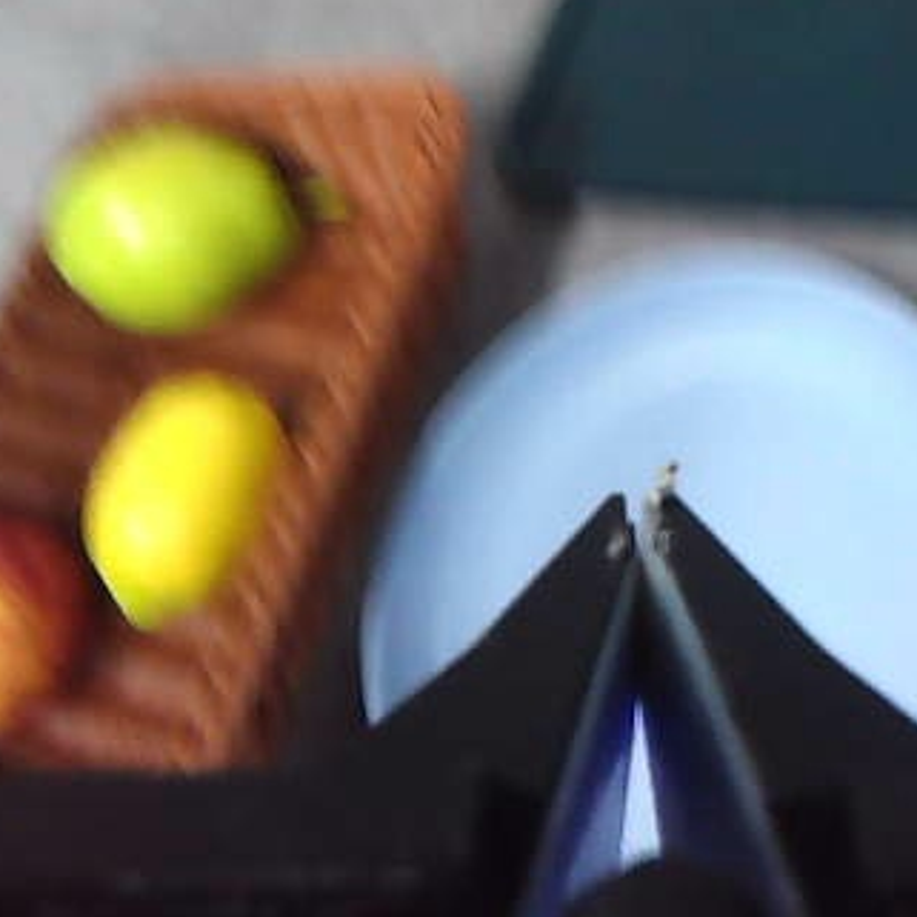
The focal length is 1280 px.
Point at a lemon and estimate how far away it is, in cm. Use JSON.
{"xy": [184, 469], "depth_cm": 40.9}
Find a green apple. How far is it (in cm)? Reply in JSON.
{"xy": [172, 218], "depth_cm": 45.2}
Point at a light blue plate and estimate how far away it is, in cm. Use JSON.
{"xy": [832, 432], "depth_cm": 37.6}
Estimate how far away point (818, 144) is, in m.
0.413
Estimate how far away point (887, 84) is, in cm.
41.0
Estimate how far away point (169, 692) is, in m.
0.426
